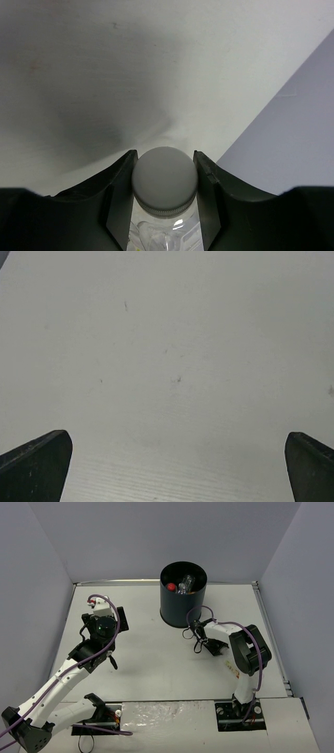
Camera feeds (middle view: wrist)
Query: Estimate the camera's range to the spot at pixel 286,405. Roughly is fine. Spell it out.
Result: forty-three centimetres
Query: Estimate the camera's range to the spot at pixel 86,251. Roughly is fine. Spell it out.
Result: fifty-six centimetres
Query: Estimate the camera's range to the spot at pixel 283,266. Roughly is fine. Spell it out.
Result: fifty-three centimetres
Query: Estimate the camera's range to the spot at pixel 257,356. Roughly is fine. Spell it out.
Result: forty-seven centimetres
